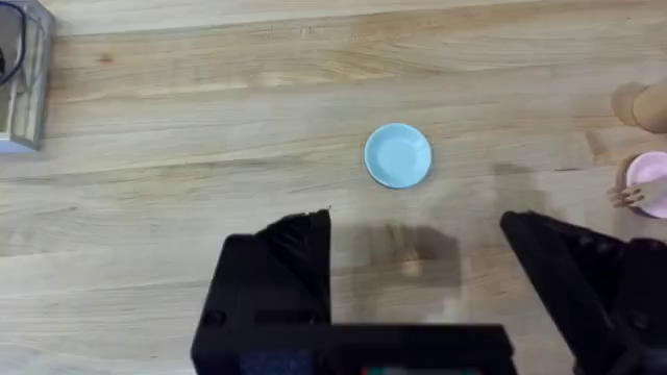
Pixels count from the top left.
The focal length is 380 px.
Operator: the depth at the light blue plate?
Robot: Somewhere near 459 mm.
Operator: For my lab report, what is the width of the light blue plate?
Robot: Something like 78 mm.
